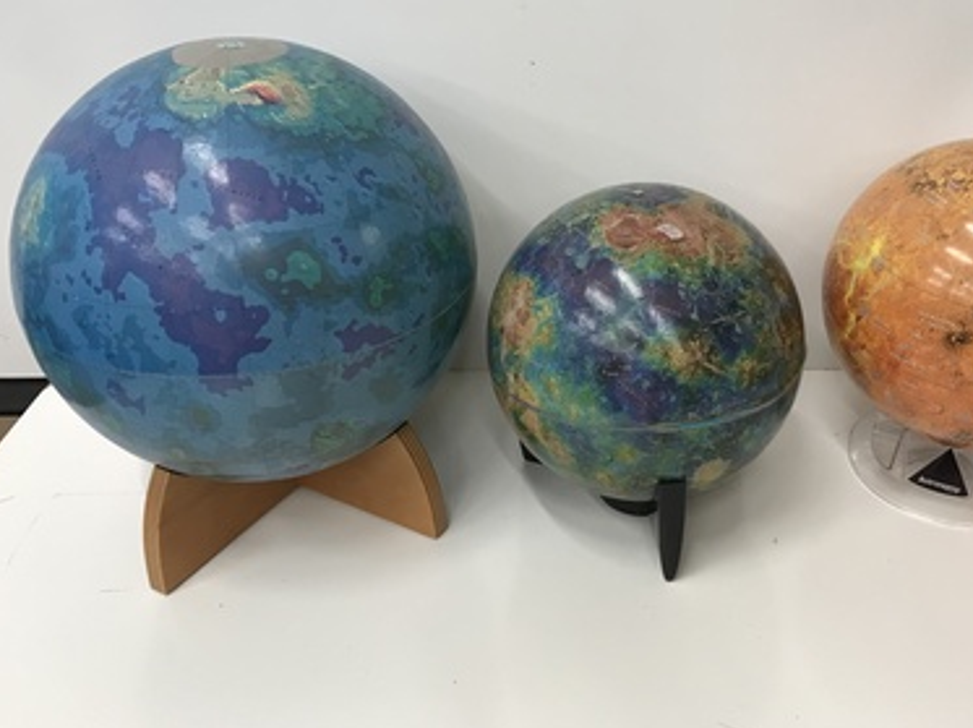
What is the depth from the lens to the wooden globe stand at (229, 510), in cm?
104.7
